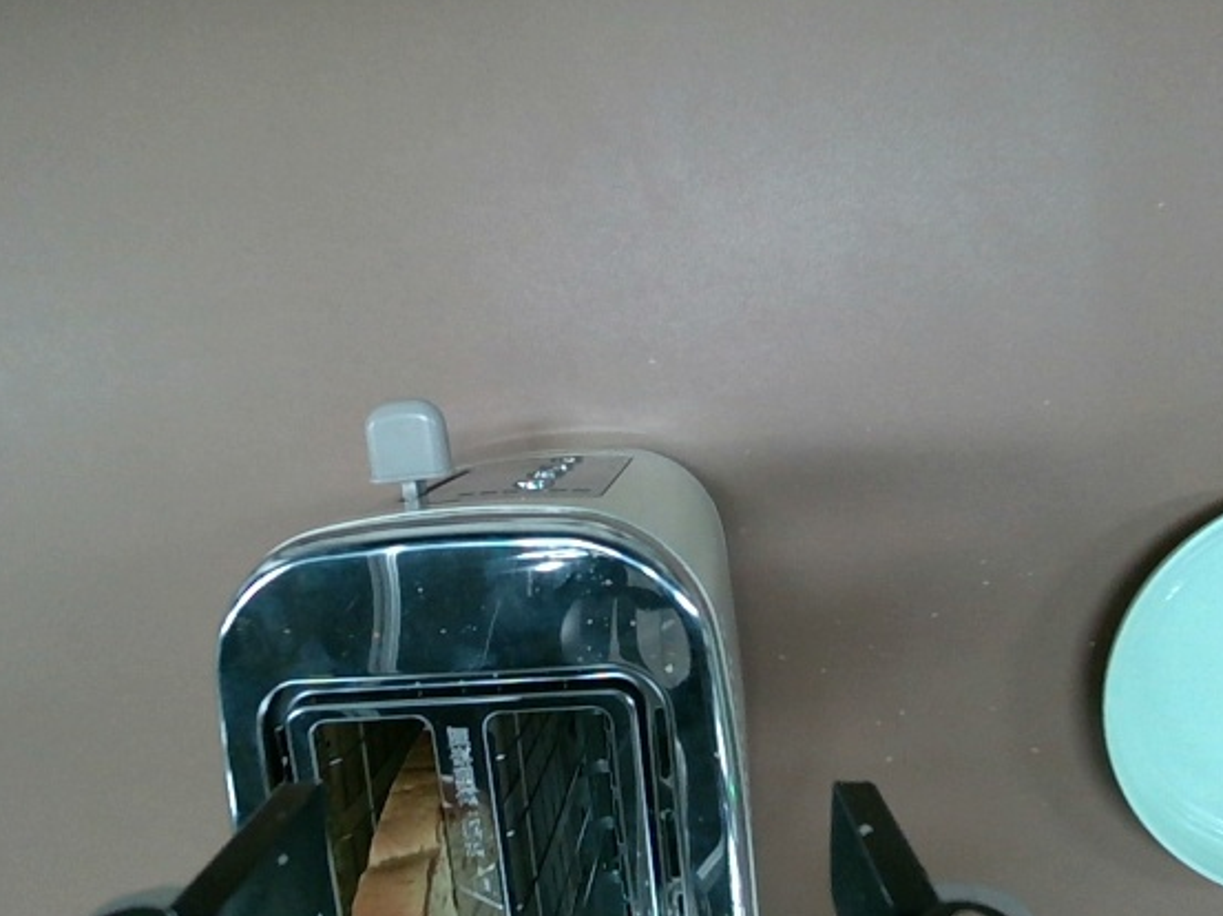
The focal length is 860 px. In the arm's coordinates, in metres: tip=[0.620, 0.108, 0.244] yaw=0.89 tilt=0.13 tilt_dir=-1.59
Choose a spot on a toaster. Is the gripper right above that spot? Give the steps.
Toaster: pixel (527, 622)
Spot straight below the gripper: (624, 661)
Gap right in the image ≈ -0.027 m
Gap up in the image ≈ 0.011 m
Image right, in the arm's axes = (cos(yaw), sin(yaw)) = (cos(0.89), sin(0.89)) = (0.629, 0.777)
Image up, in the arm's axes = (-sin(yaw), cos(yaw)) = (-0.777, 0.629)
Move = gap right × image right + gap up × image up = -0.027 × (0.629, 0.777) + 0.011 × (-0.777, 0.629) = (-0.026, -0.014) m
Goal = tip + move = (0.620, 0.108) + (-0.026, -0.014) = (0.594, 0.094) m
Length of the move = √((-0.026)² + (-0.014)²) = 0.030 m
Lined up (within 0.02 m)? 0.030 ≥ 0.02, so no
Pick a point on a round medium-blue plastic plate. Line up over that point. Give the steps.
Round medium-blue plastic plate: pixel (1219, 678)
Spot straight below the gripper: (624, 661)
Gap right in the image ≈ 0.255 m
Gap up in the image ≈ -0.074 m
Image right, in the arm's axes = (cos(yaw), sin(yaw)) = (cos(0.89), sin(0.89)) = (0.629, 0.777)
Image up, in the arm's axes = (-sin(yaw), cos(yaw)) = (-0.777, 0.629)
Move = gap right × image right + gap up × image up = 0.255 × (0.629, 0.777) + (-0.074) × (-0.777, 0.629) = (0.218, 0.152) m
Goal = tip + move = (0.620, 0.108) + (0.218, 0.152) = (0.838, 0.260) m
Length of the move = √(0.218² + 0.152²) = 0.266 m
Lined up to begin with (within 0.02 m)? 0.266 ≥ 0.02, so no
